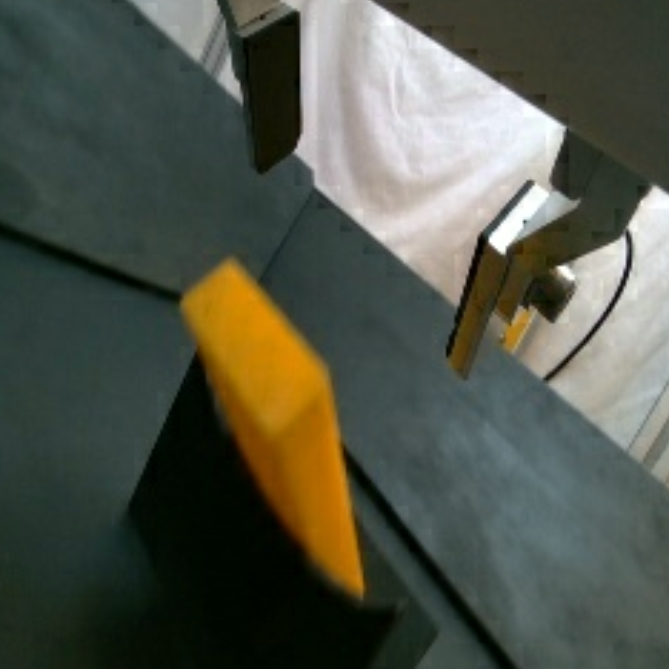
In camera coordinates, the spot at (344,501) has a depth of 6.4 inches.
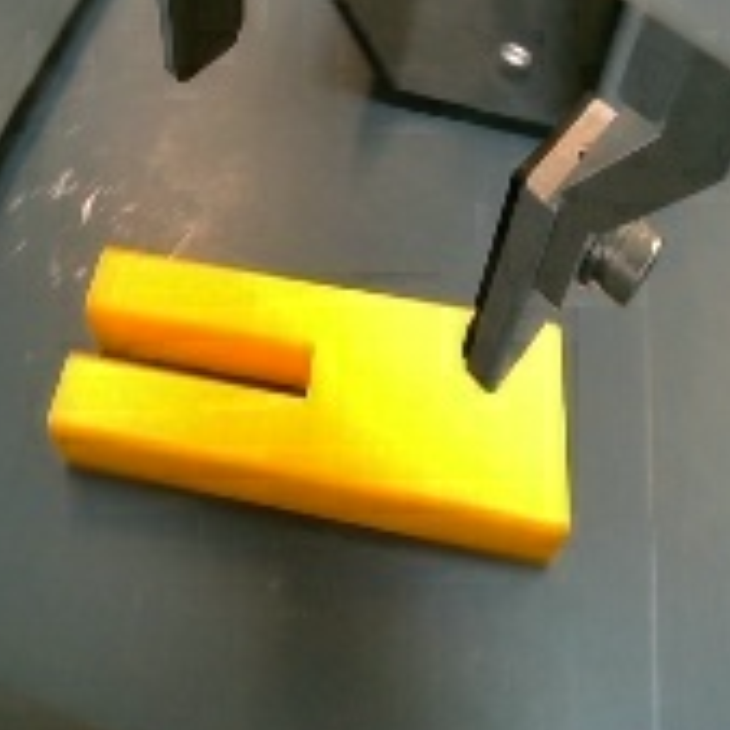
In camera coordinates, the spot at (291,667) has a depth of 7.5 inches.
